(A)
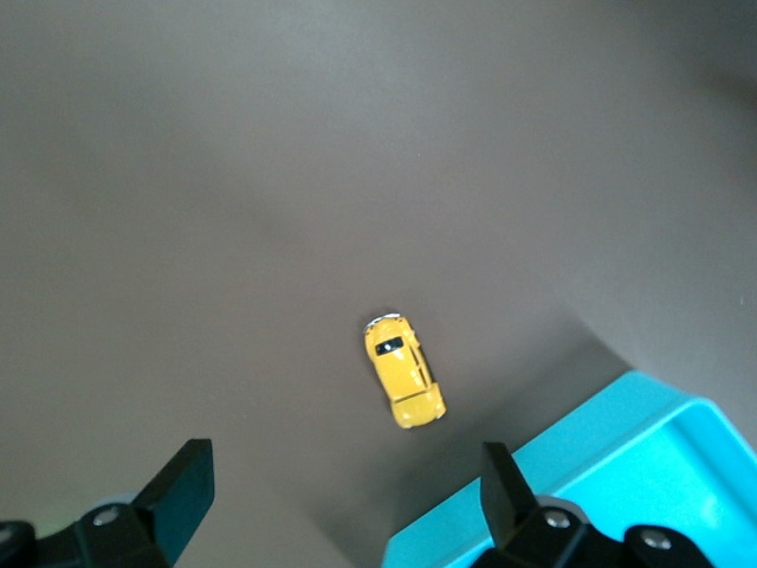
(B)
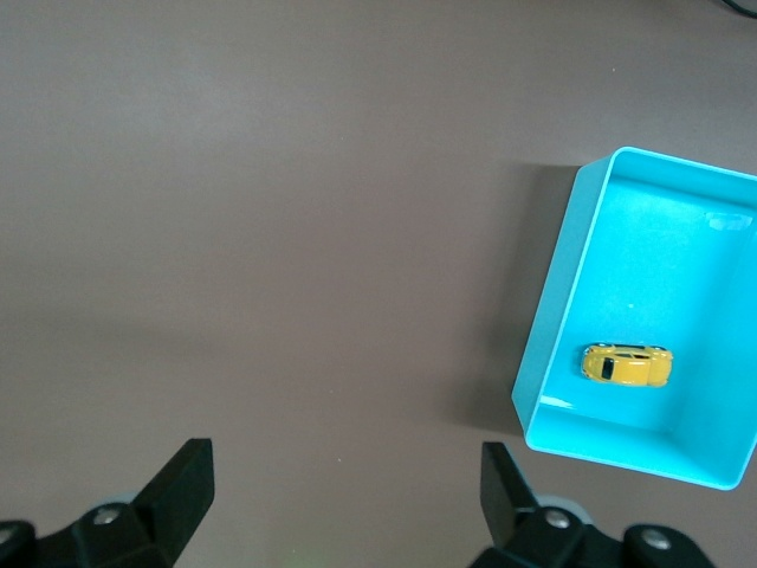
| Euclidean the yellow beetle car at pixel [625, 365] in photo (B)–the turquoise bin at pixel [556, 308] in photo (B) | 139 mm. |
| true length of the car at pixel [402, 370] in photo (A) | 109 mm. |
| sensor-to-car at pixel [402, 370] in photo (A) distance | 402 mm. |
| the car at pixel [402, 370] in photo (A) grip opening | 46 mm. |
